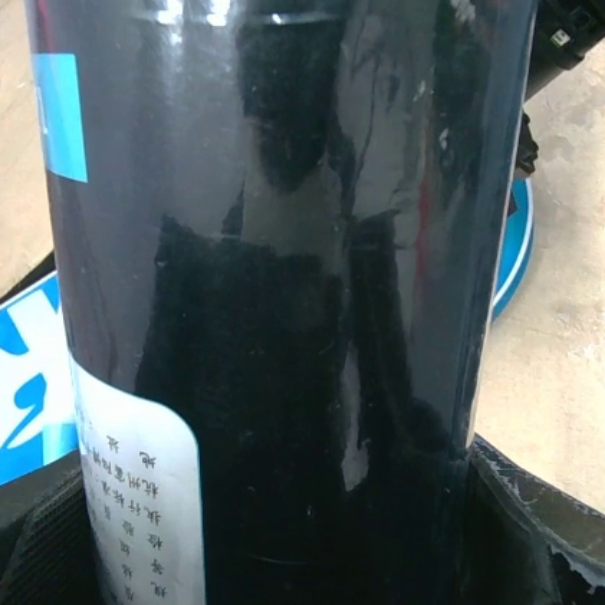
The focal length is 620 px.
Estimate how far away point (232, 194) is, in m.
0.065
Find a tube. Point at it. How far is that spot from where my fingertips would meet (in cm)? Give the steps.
Where the fingertips would meet: pixel (299, 434), depth ≈ 14.8 cm
Tube: pixel (279, 114), depth ≈ 6.3 cm
Forward = object depth - fingertip depth = 6.3 - 14.8 = -8.5 cm
Right of the fingertips ≈ 0.2 cm
Down from the fingertips ≈ -4.7 cm
Distance = √(forward² + right² + down²) = √((-8.5)² + 0.2² + (-4.7)²) = 9.7 cm
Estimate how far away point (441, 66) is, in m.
0.066
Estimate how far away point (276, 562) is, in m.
0.083
